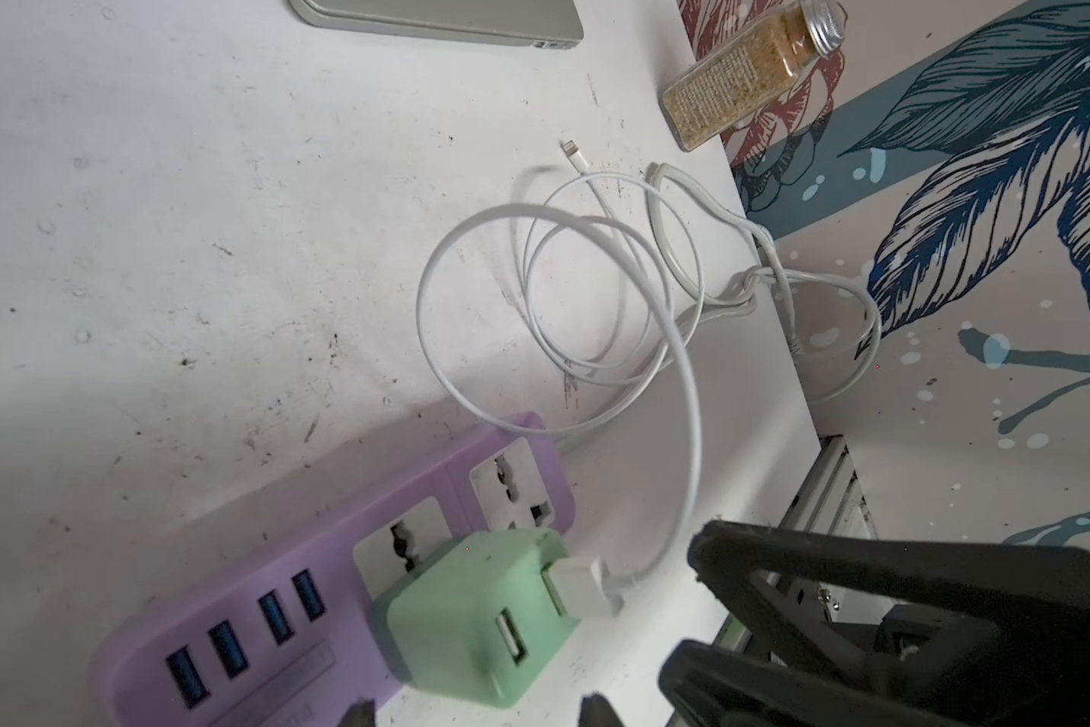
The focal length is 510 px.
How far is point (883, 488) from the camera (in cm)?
56.3
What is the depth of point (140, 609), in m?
0.137
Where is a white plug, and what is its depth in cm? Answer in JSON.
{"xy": [575, 577], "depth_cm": 12.3}
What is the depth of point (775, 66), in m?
0.363
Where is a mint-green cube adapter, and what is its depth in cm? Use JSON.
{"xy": [478, 628], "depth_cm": 11.6}
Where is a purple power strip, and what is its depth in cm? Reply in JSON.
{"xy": [228, 679], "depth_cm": 12.0}
